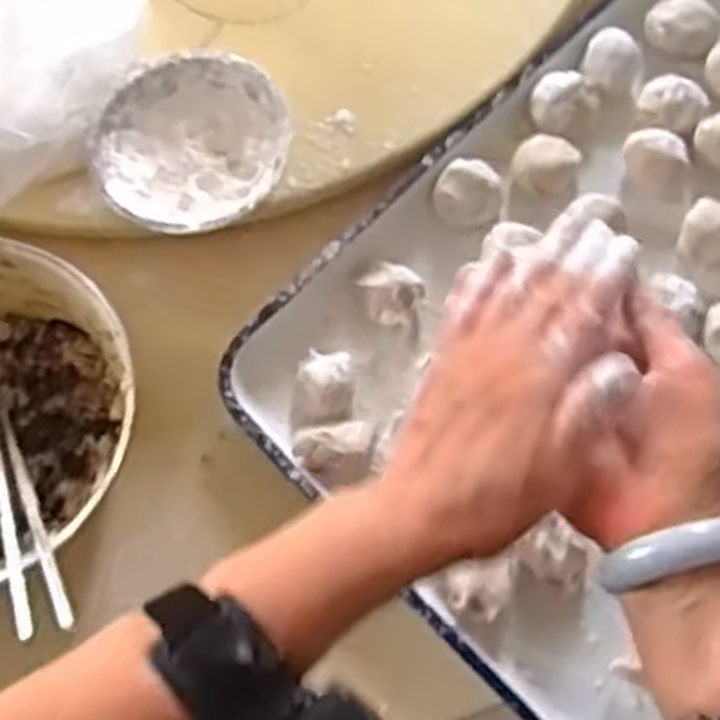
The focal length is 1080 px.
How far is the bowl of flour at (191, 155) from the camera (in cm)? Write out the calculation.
Opposite edges: (91, 141), (291, 141)
Actual size ≈ 12.5 cm
Size in the image = 291 - 91 = 200 px
Depth = focal length · actual size / size in the image = 1080 · 12.5 / 200 = 67.5 cm
